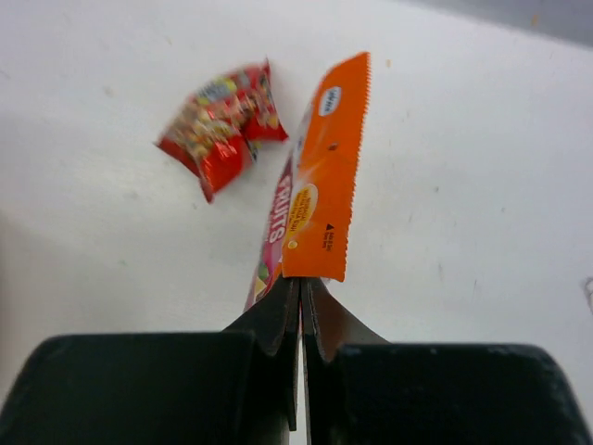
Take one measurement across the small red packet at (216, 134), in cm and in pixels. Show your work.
Actual size ≈ 9.5 cm
Endpoints: (182, 163), (270, 90)
Size in the image = sqrt((270 - 182)^2 + (163 - 90)^2) = 114 px
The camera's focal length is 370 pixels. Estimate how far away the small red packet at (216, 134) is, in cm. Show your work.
Depth = focal length * actual size / size in the image = 370 * 9.5 / 114 = 30.8 cm
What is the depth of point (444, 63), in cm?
36.5
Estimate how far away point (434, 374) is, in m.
0.032
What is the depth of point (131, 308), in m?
0.346
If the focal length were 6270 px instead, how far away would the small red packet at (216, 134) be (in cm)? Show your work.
Depth = focal length * actual size / size in the image = 6270 * 9.5 / 114 = 522.5 cm
